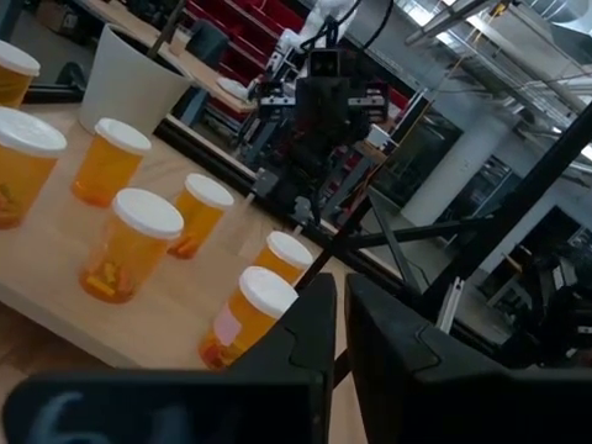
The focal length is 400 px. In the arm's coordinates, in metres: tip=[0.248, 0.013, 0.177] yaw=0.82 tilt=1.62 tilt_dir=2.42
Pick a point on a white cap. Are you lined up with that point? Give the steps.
White cap: at (144, 210)
Going straight down, the gripper lands: below the picture
Gap right in the picture: about -0.084 m
Gap up in the picture: about 0.142 m
Picture right, in the arm's axes = (cos(yaw), sin(yaw)) = (cos(0.82), sin(0.82)) = (0.682, 0.731)
Picture up, in the arm's axes = (-sin(yaw), cos(yaw)) = (-0.731, 0.682)
Move = gap right * picture right + gap up * picture up = -0.084 * (0.682, 0.731) + 0.142 * (-0.731, 0.682) = (-0.161, 0.035) m
Target = tip + move = (0.248, 0.013) + (-0.161, 0.035) = (0.087, 0.048) m
Length of the move = sqrt((-0.161)^2 + 0.035^2) = 0.165 m
Lined up (within 0.02 m)? 0.165 >= 0.02, so no
